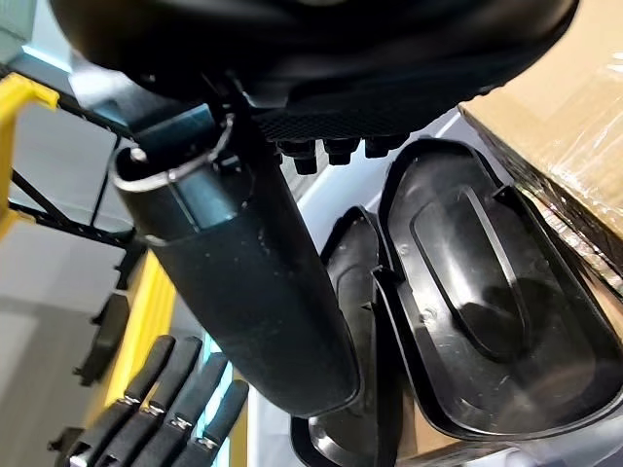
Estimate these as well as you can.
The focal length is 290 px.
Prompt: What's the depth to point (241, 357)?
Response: Estimated at 6.9 centimeters.

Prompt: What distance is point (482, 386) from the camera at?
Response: About 20.1 centimeters.

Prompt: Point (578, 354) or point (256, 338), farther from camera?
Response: My answer is point (578, 354).

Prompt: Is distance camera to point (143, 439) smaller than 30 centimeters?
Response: yep

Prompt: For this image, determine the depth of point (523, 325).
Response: 19.3 centimeters or so.

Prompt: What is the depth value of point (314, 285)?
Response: That's 6.9 centimeters.

